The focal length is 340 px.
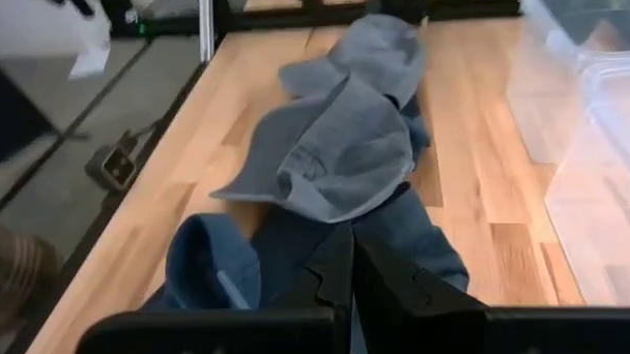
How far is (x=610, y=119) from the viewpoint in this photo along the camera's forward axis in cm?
22.6

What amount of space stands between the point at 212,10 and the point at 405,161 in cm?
57.4

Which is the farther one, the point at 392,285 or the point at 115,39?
the point at 115,39

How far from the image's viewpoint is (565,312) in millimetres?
35

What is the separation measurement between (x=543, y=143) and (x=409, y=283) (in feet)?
1.44

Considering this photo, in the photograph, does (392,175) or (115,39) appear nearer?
(392,175)

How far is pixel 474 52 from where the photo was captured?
0.56m

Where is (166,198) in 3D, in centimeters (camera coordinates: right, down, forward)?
(-19.2, 2.8, 44.0)

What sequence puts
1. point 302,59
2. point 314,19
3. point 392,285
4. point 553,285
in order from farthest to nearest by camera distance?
point 314,19 → point 302,59 → point 553,285 → point 392,285

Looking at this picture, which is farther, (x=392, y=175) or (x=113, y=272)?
(x=113, y=272)

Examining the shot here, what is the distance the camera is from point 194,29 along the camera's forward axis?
29.47 inches

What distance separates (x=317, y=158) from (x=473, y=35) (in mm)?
429

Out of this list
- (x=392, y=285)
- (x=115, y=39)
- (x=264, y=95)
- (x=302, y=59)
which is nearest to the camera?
(x=392, y=285)

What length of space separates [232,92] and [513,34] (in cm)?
49.9

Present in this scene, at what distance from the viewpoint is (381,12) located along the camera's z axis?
665mm

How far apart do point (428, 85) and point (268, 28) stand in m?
0.38

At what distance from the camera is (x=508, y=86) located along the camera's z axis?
0.47 m

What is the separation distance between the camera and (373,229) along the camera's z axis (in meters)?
0.31

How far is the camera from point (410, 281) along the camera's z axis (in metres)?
0.07

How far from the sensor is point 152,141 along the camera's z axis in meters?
0.52

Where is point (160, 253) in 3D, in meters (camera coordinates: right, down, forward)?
(-0.176, 0.087, 0.385)

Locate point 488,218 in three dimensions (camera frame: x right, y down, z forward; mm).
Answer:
(186, 45, 354)

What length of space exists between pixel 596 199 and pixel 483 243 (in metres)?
0.14
